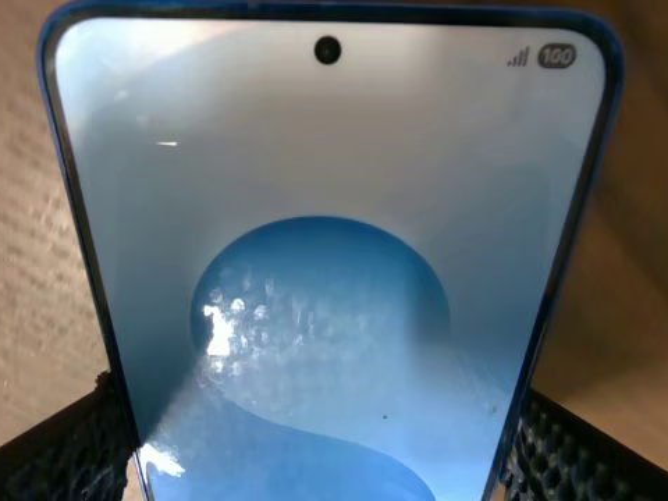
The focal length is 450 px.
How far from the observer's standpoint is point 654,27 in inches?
2.51

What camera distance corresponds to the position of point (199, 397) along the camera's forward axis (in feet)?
0.28

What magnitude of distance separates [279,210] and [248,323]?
2.2cm

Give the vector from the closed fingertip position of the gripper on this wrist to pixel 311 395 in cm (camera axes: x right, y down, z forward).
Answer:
(0.0, -0.6, -0.8)

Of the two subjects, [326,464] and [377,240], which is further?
[326,464]

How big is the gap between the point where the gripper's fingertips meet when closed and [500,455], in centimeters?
4.0

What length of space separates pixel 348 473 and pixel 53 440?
57 millimetres

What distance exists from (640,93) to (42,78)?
0.290 ft

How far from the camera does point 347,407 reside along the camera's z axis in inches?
3.48

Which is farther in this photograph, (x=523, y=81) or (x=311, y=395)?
(x=311, y=395)

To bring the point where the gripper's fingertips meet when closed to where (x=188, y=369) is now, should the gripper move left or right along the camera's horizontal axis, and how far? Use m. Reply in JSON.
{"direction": "left", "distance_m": 0.023}

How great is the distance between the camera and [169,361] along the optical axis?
83 mm

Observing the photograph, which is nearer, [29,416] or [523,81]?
[523,81]

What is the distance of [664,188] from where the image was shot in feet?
0.25

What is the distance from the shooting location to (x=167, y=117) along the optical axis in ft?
0.22

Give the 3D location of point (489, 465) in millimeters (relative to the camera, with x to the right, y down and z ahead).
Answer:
(33, 45, 96)

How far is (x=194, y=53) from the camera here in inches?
2.48

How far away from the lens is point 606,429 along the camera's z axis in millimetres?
100

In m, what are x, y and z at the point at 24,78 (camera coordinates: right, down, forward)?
(-0.045, -0.025, 0.064)

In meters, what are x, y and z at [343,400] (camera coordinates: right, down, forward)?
(0.002, 0.029, 0.088)

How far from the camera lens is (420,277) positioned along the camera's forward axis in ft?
0.25

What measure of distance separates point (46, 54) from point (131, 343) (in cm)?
4.9
